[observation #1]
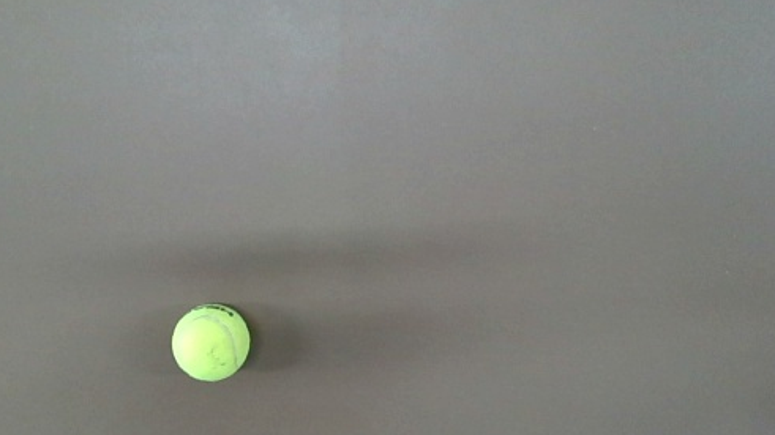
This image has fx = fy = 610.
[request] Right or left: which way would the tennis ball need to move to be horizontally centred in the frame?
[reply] Right
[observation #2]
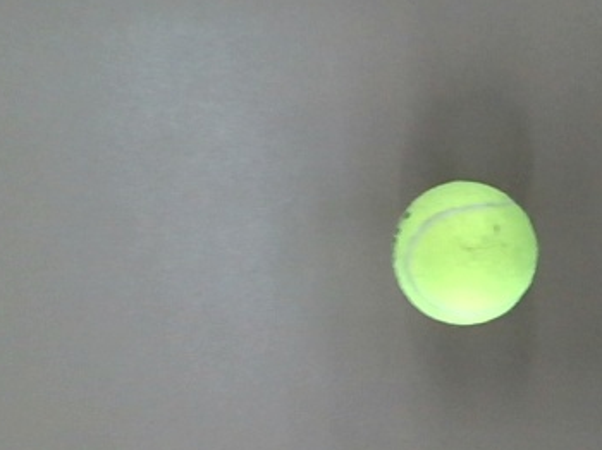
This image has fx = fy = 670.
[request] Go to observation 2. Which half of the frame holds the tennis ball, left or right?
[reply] Right
